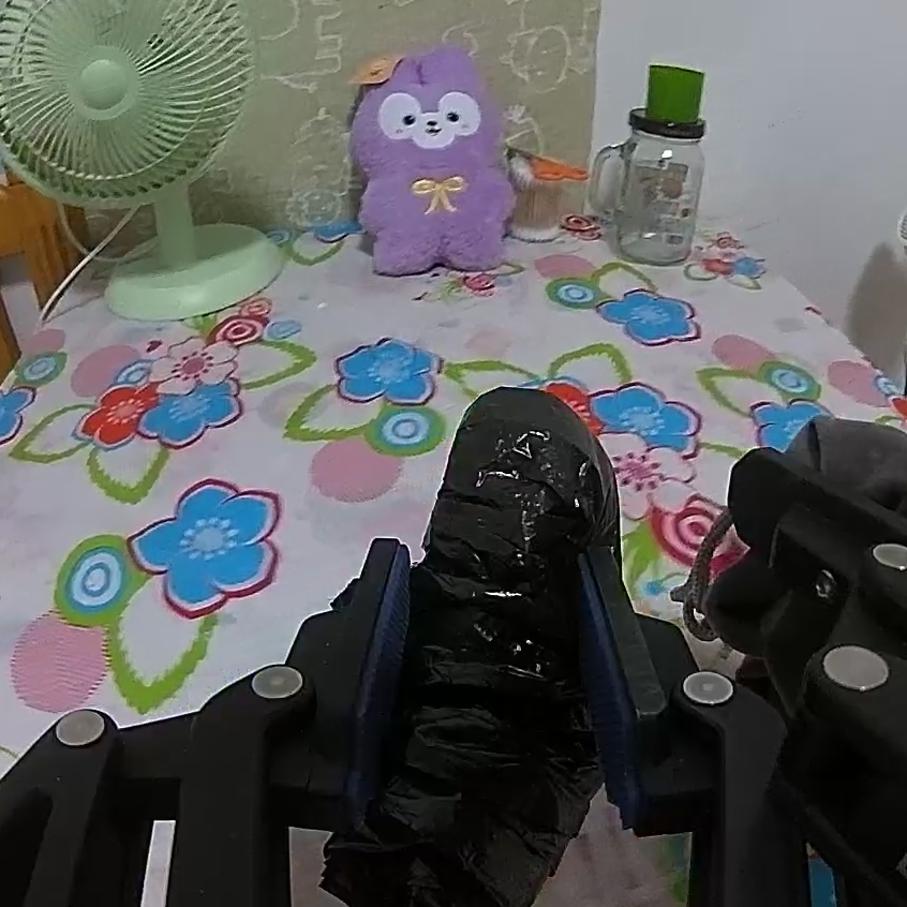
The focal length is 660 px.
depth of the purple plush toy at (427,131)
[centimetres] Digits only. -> 55.0
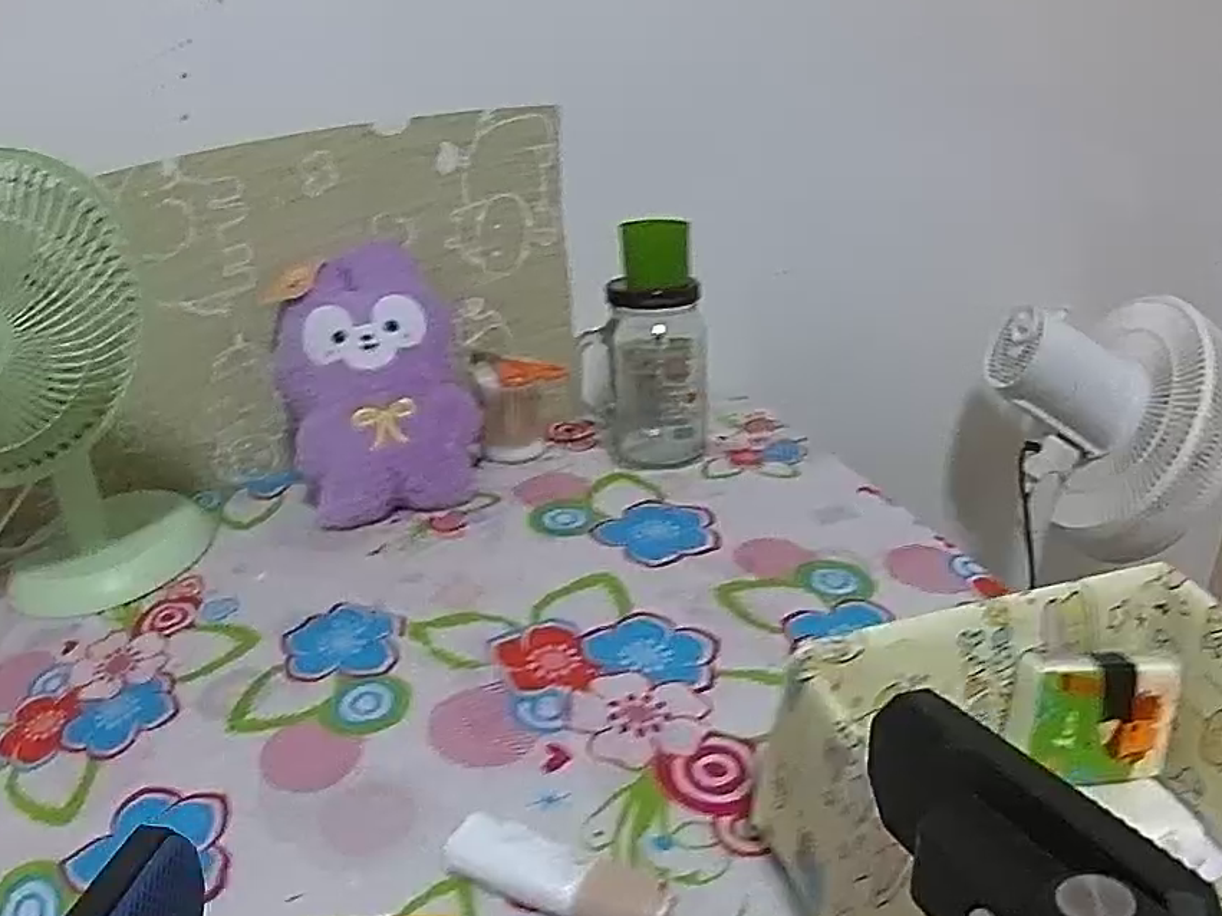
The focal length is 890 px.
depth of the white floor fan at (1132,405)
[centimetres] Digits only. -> 72.7
